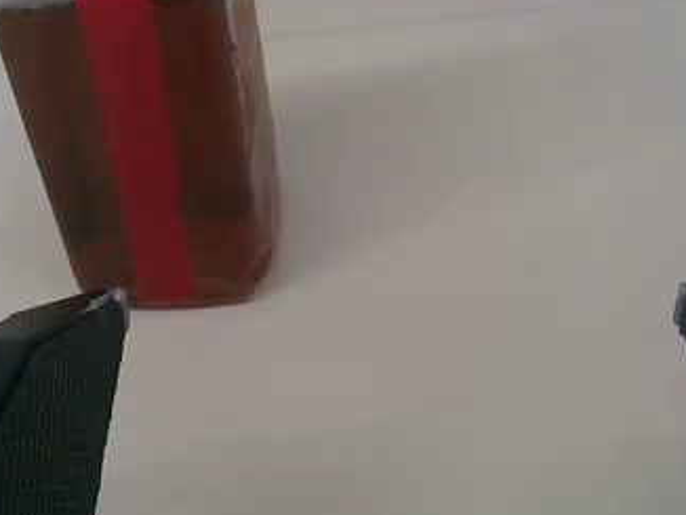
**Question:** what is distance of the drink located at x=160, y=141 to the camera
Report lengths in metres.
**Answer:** 0.159 m

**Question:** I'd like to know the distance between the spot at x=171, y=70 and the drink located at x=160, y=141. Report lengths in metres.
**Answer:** 0.015 m

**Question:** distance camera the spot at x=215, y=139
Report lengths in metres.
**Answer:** 0.160 m

